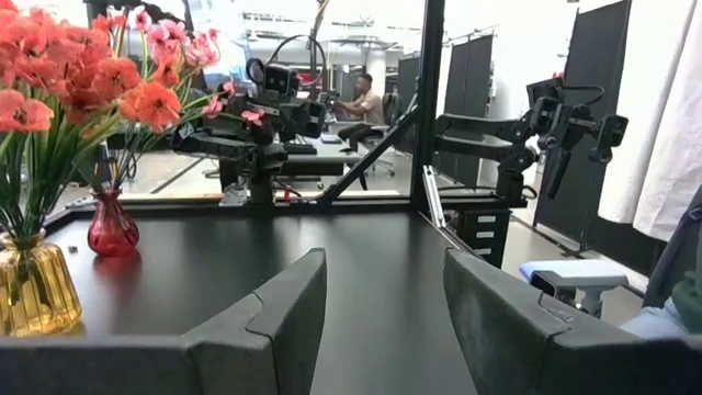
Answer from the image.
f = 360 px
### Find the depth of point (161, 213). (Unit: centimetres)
74.7 centimetres

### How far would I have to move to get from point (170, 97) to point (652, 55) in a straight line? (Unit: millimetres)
2988 millimetres

